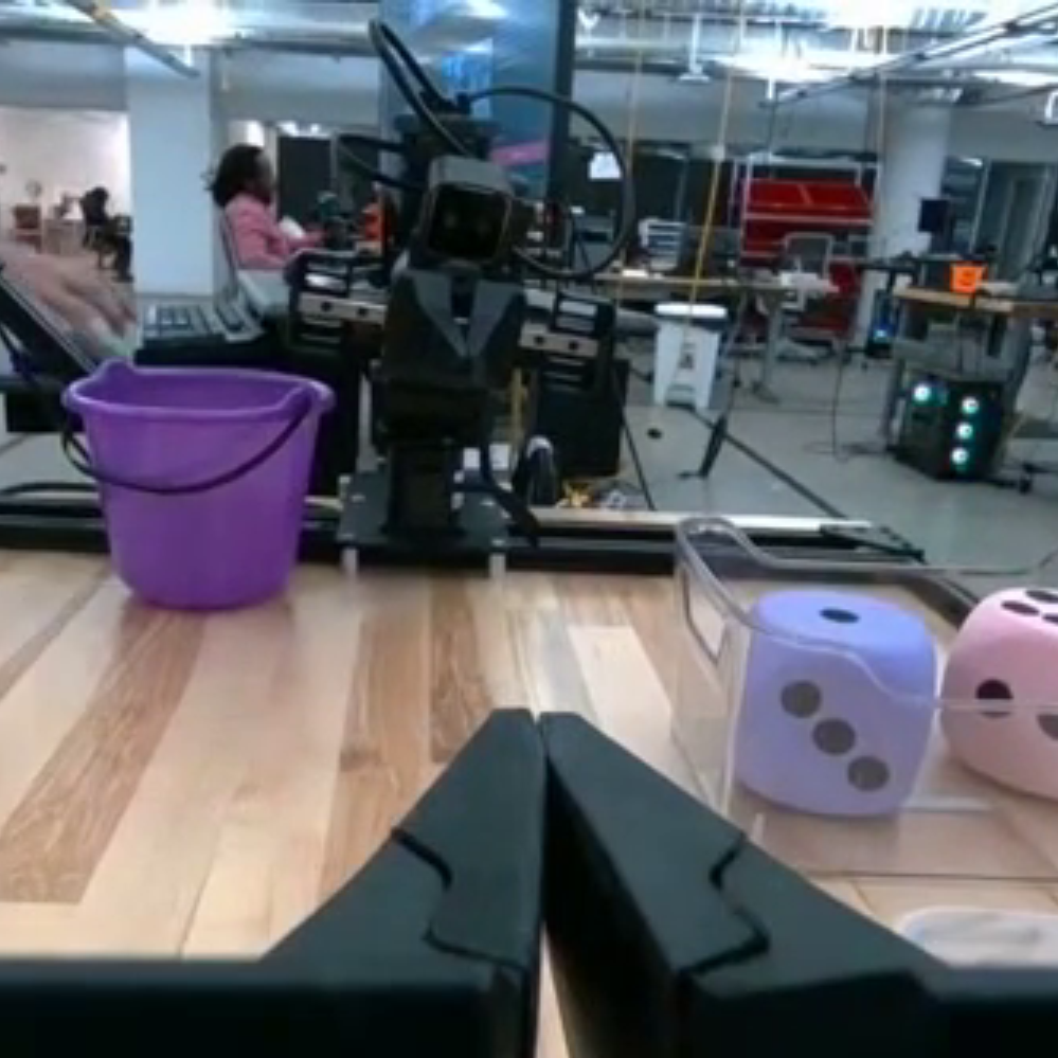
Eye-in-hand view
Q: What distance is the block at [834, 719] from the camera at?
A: approx. 0.439 m
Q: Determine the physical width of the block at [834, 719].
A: approx. 0.076 m
